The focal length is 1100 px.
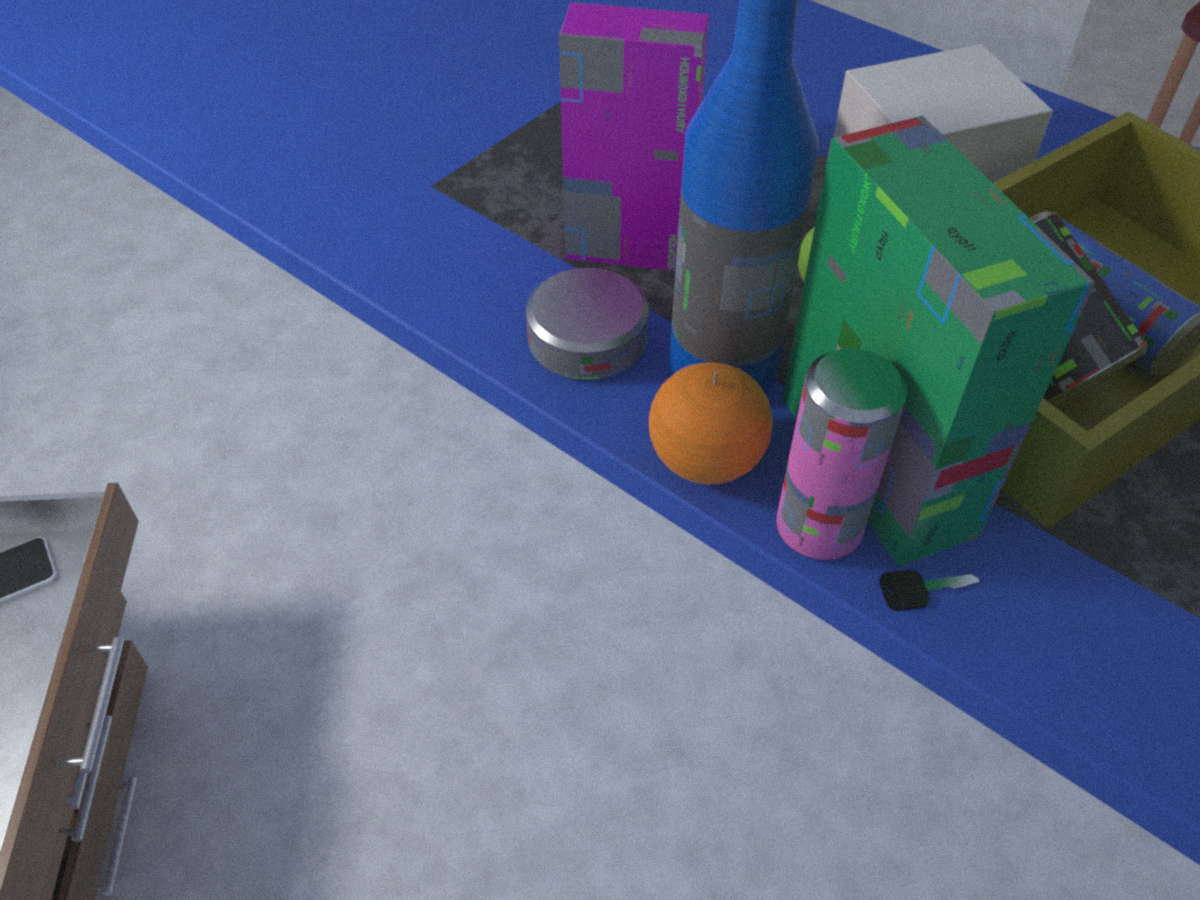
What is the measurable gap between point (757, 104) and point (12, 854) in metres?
0.944

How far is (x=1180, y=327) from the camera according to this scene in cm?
71.8

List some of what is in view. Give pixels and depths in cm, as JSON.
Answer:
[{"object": "can", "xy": [839, 451], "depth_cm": 58.2}]

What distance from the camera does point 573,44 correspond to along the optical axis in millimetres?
702

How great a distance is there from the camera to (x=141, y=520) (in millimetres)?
1805

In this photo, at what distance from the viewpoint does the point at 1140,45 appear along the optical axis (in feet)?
9.033

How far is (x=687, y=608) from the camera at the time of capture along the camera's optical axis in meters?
1.698

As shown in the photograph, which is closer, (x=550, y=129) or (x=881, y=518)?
(x=881, y=518)

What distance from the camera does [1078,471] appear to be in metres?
0.635

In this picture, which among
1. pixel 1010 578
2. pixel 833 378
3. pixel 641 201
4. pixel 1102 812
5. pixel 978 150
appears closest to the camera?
pixel 833 378

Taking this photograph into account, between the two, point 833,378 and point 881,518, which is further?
point 881,518

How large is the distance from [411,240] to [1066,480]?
19.86 inches

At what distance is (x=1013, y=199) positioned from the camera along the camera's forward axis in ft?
2.600

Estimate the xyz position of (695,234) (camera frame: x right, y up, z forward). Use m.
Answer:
(0.056, 0.127, 0.648)

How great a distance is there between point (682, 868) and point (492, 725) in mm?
332

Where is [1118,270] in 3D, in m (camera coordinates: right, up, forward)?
(0.354, 0.123, 0.748)

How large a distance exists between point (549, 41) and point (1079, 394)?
59.3cm

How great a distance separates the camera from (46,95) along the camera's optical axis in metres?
0.985
